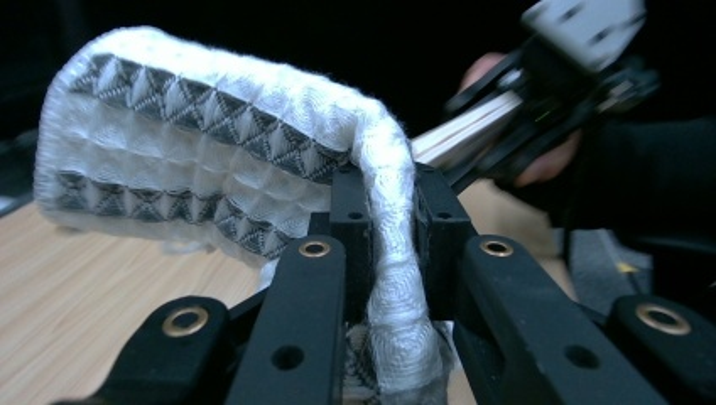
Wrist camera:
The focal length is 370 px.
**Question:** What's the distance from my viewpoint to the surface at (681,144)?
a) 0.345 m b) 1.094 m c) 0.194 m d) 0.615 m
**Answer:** a)

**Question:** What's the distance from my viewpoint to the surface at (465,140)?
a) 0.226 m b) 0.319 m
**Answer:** a)

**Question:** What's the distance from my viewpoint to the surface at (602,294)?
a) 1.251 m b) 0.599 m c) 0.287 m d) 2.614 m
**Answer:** a)

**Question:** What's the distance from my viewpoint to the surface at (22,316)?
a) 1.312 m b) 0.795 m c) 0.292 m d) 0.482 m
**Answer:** c)

